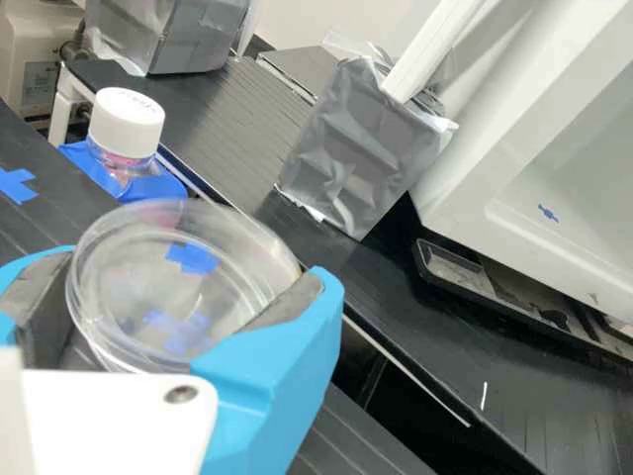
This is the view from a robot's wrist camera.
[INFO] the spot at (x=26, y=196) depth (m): 0.214
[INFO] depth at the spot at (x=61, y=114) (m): 0.361
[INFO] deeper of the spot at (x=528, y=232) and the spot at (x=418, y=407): spot at (x=528, y=232)
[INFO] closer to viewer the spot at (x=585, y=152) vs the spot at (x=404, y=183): spot at (x=404, y=183)
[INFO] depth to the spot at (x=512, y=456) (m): 0.277
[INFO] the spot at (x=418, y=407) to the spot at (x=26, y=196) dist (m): 0.262
